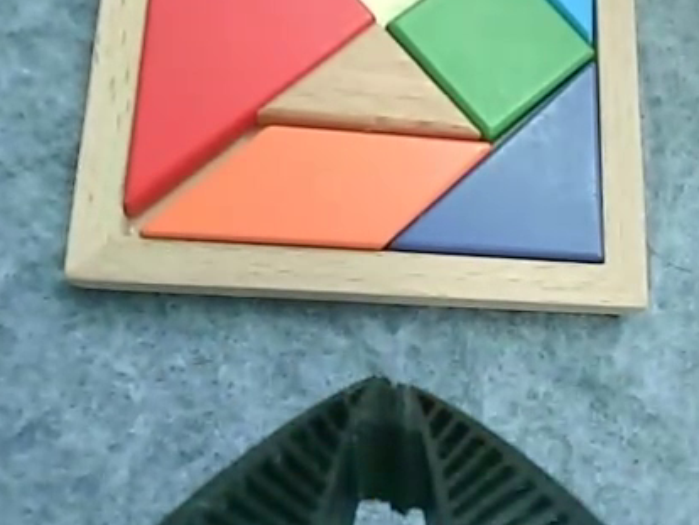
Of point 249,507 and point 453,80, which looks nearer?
point 249,507

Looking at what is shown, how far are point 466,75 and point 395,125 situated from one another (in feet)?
0.068

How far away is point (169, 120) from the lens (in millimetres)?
167

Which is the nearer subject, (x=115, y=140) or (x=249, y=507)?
(x=249, y=507)

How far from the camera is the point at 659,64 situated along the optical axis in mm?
189

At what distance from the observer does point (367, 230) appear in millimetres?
165

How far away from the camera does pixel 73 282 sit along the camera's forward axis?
16.3cm

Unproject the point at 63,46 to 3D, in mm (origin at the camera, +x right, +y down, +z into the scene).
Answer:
(-63, -48, 178)

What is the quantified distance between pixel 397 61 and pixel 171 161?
0.178 feet

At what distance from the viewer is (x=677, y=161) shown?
183mm

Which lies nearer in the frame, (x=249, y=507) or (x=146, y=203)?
(x=249, y=507)

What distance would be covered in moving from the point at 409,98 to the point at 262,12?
0.038 metres

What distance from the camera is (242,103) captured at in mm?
169

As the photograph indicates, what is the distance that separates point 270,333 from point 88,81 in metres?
0.069

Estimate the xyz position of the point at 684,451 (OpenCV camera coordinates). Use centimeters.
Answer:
(7.6, 4.3, 16.7)

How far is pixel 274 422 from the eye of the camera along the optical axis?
164mm

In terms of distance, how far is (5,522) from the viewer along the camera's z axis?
156 millimetres

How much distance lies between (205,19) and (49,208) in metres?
0.052

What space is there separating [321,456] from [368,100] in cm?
8.9

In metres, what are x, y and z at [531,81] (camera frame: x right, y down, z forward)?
(0.042, -0.042, 0.173)

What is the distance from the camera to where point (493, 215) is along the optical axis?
0.167 metres
